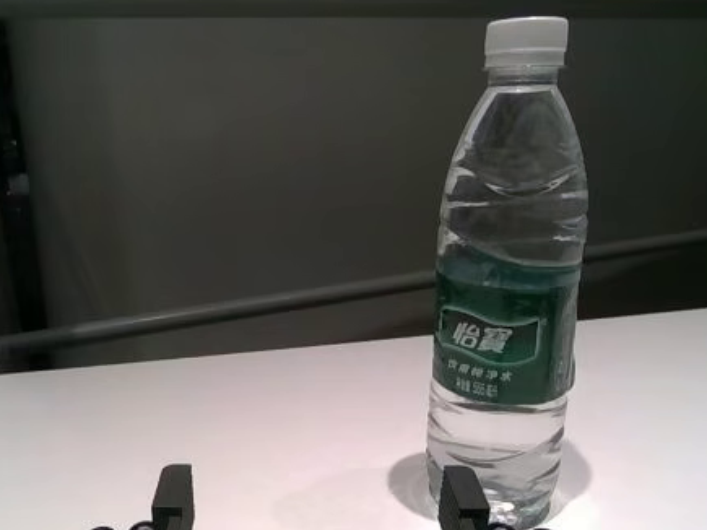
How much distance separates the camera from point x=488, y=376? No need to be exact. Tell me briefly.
The camera is 26 cm from point x=488, y=376.
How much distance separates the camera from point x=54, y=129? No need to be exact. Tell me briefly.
The camera is 76 cm from point x=54, y=129.
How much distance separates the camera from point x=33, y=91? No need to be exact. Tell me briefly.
The camera is 74 cm from point x=33, y=91.
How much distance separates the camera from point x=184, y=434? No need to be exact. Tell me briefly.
The camera is 37 cm from point x=184, y=434.
